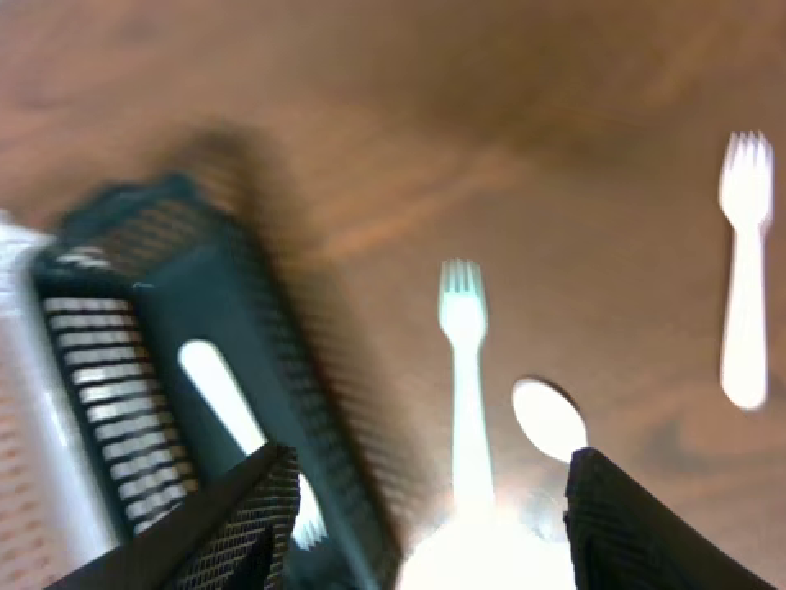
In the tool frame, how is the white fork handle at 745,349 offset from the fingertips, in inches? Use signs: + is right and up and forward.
[7.5, -3.7, 8.2]
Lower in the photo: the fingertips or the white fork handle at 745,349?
the fingertips
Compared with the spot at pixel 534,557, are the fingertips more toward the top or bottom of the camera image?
top
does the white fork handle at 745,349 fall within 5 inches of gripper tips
no
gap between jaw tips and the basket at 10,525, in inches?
16.0
